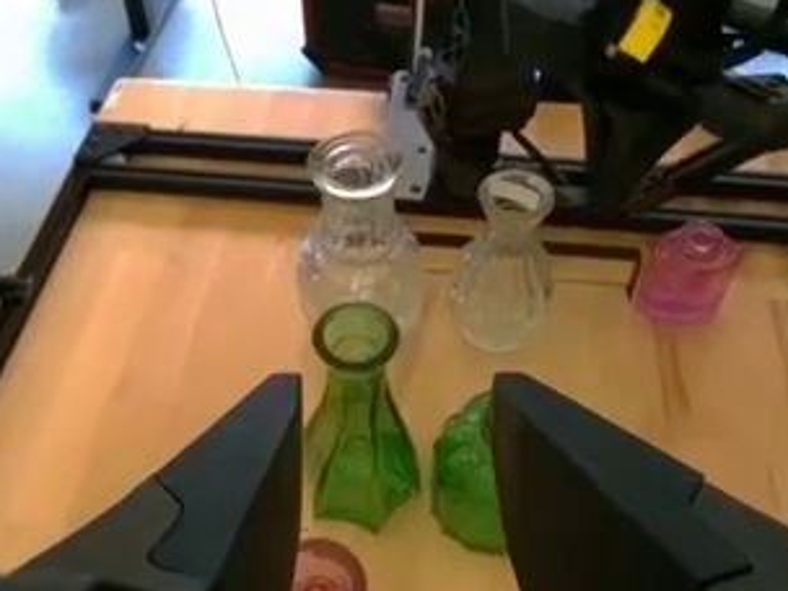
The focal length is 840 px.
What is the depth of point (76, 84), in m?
2.41
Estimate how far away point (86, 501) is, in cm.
60.5
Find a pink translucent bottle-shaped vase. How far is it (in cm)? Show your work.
Position in the image: (690, 260)
Edges: (664, 321), (706, 221)
Apparent size = √((706 − 664)² + (321 − 221)²) = 108 px
Actual size ≈ 8.7 cm
Distance = focal length × actual size / apparent size = 840 × 8.7 / 108 = 67.7 cm
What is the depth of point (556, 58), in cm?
38.8
